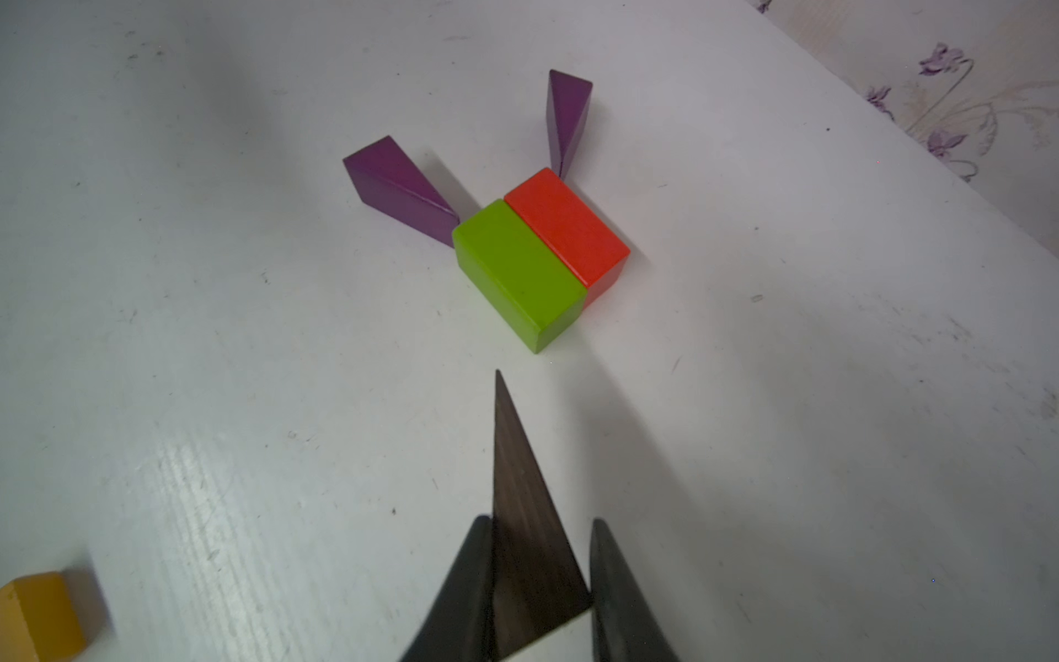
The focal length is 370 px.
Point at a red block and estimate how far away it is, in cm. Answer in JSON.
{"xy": [565, 223], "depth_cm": 17.2}
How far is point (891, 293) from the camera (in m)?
0.211
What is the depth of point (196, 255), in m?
0.185
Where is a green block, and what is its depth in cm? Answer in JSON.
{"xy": [516, 269], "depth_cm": 16.2}
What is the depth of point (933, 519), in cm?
16.8
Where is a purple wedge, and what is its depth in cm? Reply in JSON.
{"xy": [401, 182], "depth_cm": 17.4}
